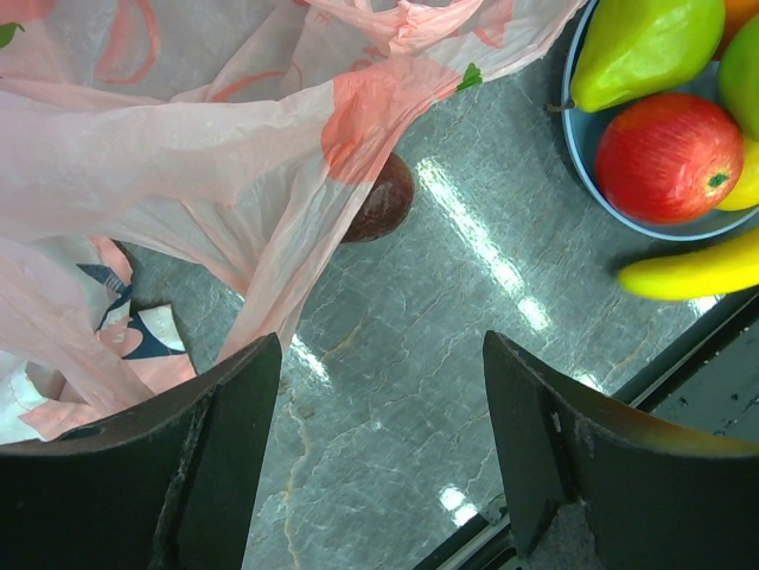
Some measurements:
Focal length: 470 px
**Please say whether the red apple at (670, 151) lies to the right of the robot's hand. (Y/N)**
Y

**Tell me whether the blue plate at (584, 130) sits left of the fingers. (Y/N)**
N

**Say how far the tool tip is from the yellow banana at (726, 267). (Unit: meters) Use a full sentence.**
Measured at the fingertips, my distance to the yellow banana at (726, 267) is 0.290 m.

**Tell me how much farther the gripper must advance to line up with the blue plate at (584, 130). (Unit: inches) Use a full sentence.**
Along the tool axis, the blue plate at (584, 130) sits beyond the tool tip by 7.9 in.

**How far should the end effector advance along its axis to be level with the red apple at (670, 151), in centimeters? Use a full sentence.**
In the pointing direction, the distance still to close between the jaws and the red apple at (670, 151) is 14.6 cm.

